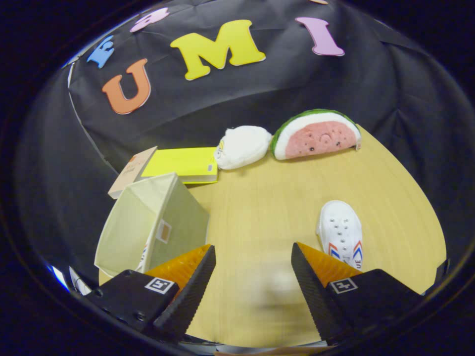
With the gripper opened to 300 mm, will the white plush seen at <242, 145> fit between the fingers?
Yes
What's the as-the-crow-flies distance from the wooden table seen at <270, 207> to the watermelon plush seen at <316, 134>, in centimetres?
approx 27.0 cm
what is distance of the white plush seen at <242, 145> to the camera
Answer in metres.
Roughly 0.460 m.
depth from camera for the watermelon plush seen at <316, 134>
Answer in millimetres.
Its depth is about 417 mm.
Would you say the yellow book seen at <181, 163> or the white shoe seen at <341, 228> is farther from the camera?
The yellow book, by depth.
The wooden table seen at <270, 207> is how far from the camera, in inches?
Roughly 15.1 in from the viewpoint.
